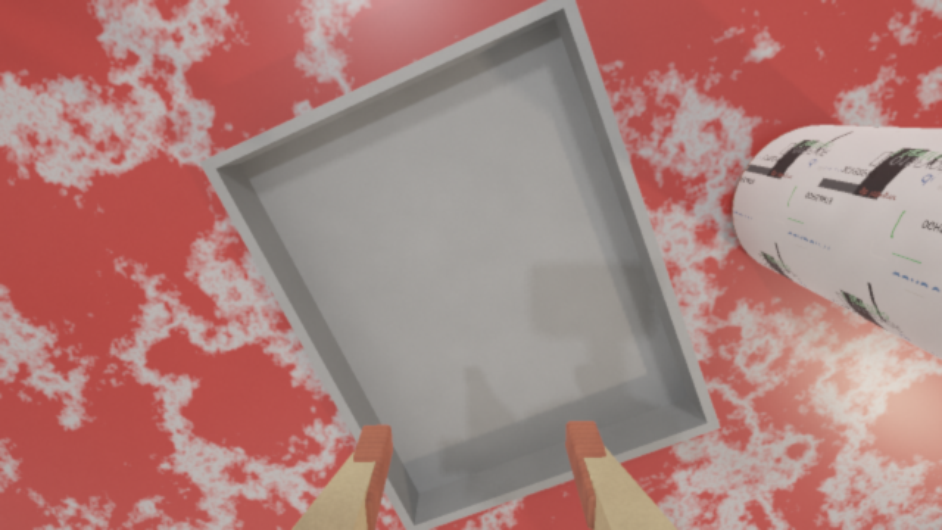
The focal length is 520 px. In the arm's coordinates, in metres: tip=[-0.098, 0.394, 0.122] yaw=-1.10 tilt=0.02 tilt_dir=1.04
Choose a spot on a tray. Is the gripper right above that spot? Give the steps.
Tray: pixel (473, 267)
Where the gripper would land: (477, 281)
Error right in the picture ≈ -0.002 m
Error up in the picture ≈ 0.007 m
Picture right, in the arm's axes = (cos(yaw), sin(yaw)) = (cos(-1.10), sin(-1.10)) = (0.454, -0.891)
Picture up, in the arm's axes = (-sin(yaw), cos(yaw)) = (0.891, 0.454)
Move = error right × picture right + error up × picture up = -0.002 × (0.454, -0.891) + 0.007 × (0.891, 0.454) = (0.005, 0.005) m
Target = tip + move = (-0.098, 0.394) + (0.005, 0.005) = (-0.093, 0.399) m
Length of the move = √(0.005² + 0.005²) = 0.007 m
Lined up (within 0.02 m)? 0.007 < 0.02, so yes
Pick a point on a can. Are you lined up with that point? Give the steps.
Can: pixel (852, 221)
Where the gripper would land: (477, 281)
Error right in the picture ≈ 0.115 m
Error up in the picture ≈ 0.040 m
Picture right, in the arm's axes = (cos(yaw), sin(yaw)) = (cos(-1.10), sin(-1.10)) = (0.454, -0.891)
Picture up, in the arm's axes = (-sin(yaw), cos(yaw)) = (0.891, 0.454)
Move = error right × picture right + error up × picture up = 0.115 × (0.454, -0.891) + 0.040 × (0.891, 0.454) = (0.088, -0.084) m
Target = tip + move = (-0.098, 0.394) + (0.088, -0.084) = (-0.010, 0.310) m
Length of the move = √(0.088² + (-0.084)²) = 0.122 m
Lined up (within 0.02 m)? 0.122 ≥ 0.02, so no
